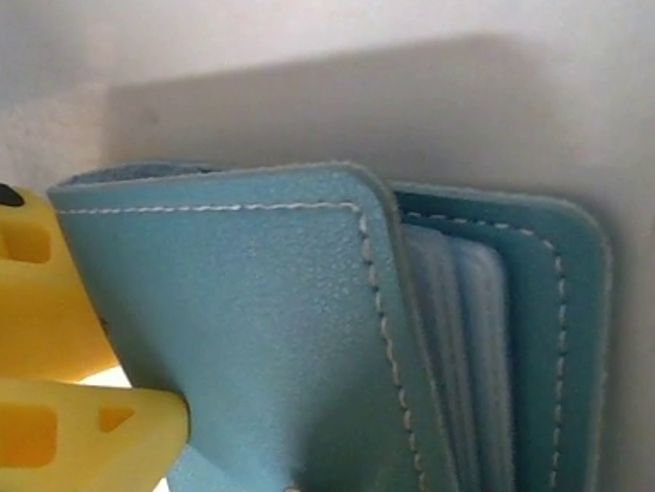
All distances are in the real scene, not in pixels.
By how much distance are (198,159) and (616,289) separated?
61 millimetres

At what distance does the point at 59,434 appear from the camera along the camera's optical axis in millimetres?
94

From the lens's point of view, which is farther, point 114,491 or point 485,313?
point 114,491

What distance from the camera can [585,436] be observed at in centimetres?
7.3

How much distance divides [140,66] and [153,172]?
0.016 metres

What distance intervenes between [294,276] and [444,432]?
2.3cm

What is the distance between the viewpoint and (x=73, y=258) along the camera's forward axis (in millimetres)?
111

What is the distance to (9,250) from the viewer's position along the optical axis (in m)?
0.122

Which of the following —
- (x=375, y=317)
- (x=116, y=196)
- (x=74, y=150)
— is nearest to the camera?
(x=375, y=317)

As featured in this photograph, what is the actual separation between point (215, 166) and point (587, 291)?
0.055 m

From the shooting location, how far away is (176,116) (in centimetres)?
10.3

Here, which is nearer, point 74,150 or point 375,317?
point 375,317

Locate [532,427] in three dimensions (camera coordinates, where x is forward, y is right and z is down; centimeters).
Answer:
(7.6, 2.2, 2.0)

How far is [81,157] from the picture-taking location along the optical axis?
4.94 inches

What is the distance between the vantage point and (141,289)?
0.331 feet

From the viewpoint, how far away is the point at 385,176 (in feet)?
0.271

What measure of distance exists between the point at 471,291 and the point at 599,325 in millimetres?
12

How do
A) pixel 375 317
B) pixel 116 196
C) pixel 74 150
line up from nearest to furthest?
pixel 375 317 < pixel 116 196 < pixel 74 150

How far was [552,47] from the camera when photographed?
0.213 ft

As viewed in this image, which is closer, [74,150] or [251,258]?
[251,258]

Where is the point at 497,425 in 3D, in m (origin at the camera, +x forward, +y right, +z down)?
(0.074, 0.018, 0.019)

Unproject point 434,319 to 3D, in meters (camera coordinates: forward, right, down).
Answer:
(0.071, 0.011, 0.008)

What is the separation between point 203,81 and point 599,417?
66 mm
